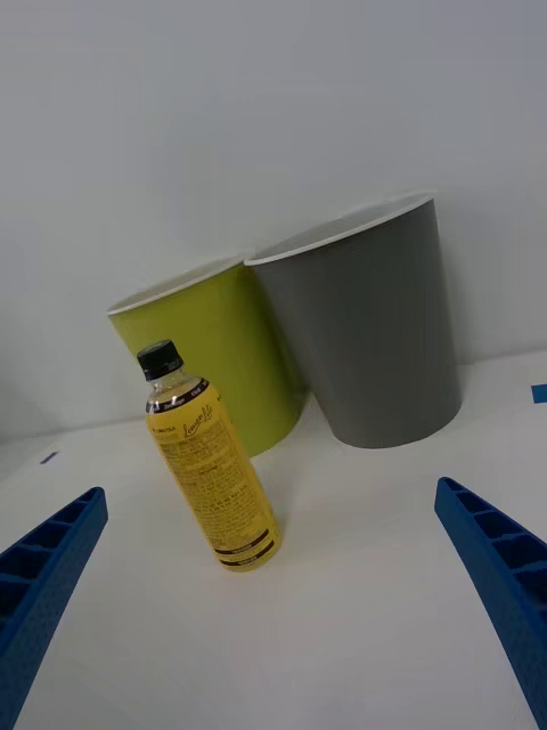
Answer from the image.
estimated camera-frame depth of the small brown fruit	Not found.
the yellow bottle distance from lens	353 mm.
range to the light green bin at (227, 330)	502 mm.
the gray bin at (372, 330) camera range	418 mm.
